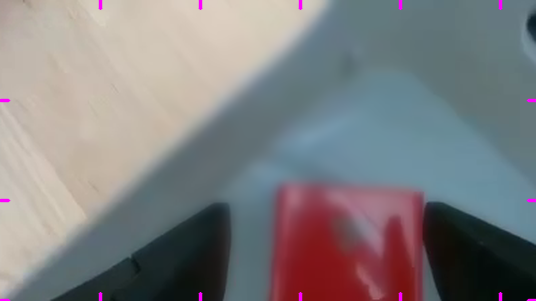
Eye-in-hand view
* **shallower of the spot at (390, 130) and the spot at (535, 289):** spot at (535, 289)
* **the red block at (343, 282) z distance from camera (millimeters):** 114
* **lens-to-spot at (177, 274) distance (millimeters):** 69
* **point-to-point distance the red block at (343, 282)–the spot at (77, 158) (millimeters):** 118
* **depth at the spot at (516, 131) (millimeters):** 158
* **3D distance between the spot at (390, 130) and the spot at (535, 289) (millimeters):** 103
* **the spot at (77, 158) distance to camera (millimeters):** 176
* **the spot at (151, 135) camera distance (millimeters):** 177
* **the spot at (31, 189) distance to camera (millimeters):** 173
